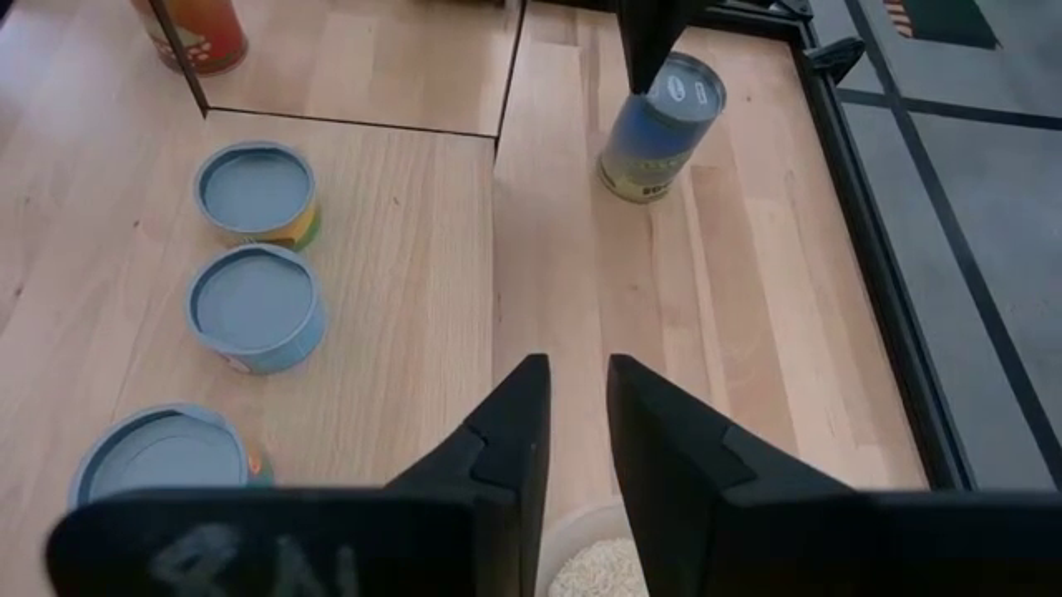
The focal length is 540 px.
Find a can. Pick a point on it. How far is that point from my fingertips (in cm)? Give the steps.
Where the fingertips would meet: pixel (588, 388), depth: about 10.9 cm
Can: pixel (666, 118), depth: about 37.2 cm
Ahead = object depth - fingertip depth = 37.2 - 10.9 = 26.3 cm
Right of the fingertips: about 8.0 cm
Down from the fingertips: about -14.2 cm
Distance = sqrt(ahead^2 + right^2 + down^2) = sqrt(26.3^2 + 8.0^2 + (-14.2)^2) = 30.9 cm
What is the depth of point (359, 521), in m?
0.034
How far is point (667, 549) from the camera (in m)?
0.076
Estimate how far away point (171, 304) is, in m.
0.302
